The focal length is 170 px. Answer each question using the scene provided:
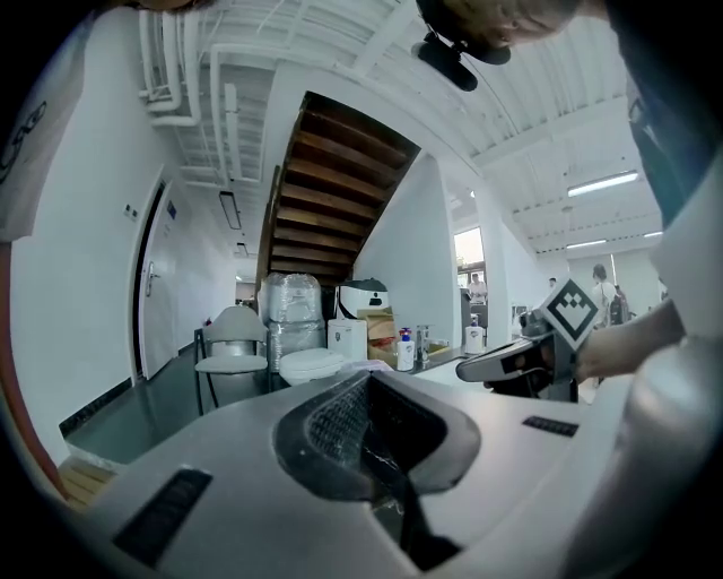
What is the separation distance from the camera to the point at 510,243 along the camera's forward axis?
5221mm

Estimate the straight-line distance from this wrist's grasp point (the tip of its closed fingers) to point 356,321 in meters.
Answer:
1.227

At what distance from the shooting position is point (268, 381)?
3.188 ft

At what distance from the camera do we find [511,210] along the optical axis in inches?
102.33

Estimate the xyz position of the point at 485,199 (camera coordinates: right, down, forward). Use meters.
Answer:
(1.561, -1.157, 1.795)

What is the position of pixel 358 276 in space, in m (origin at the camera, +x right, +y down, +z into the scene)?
(-0.094, -0.191, 2.647)

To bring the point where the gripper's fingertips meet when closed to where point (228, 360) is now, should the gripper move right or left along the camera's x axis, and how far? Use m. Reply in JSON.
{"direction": "left", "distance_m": 0.876}

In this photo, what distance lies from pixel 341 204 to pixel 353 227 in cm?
39.4

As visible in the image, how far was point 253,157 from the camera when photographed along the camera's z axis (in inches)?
63.17

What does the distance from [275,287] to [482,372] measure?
1.529m

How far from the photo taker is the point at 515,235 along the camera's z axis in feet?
9.817

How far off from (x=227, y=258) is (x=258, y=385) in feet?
12.013

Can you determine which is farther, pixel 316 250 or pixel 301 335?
pixel 316 250

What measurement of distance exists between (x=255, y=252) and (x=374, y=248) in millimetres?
3412

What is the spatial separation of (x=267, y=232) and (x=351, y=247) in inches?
47.41

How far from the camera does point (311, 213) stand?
1912 millimetres

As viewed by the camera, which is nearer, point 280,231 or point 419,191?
point 419,191

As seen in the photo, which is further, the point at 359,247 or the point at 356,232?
the point at 359,247

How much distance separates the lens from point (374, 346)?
1.396 m

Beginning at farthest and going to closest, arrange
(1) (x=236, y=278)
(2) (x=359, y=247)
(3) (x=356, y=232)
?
(1) (x=236, y=278)
(2) (x=359, y=247)
(3) (x=356, y=232)

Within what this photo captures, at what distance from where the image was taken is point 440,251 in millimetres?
1479

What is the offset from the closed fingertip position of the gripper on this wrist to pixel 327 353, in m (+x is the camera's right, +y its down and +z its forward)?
(-0.290, 0.431, 1.105)

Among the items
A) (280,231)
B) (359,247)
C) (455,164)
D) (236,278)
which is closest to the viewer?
(455,164)

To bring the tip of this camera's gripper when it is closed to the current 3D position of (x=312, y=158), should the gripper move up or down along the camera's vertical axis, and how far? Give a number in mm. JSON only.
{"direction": "up", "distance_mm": 1355}

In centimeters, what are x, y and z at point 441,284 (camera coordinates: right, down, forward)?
(68.7, -3.9, 145.9)

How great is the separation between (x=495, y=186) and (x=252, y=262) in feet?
17.680

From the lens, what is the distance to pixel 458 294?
140.8 centimetres
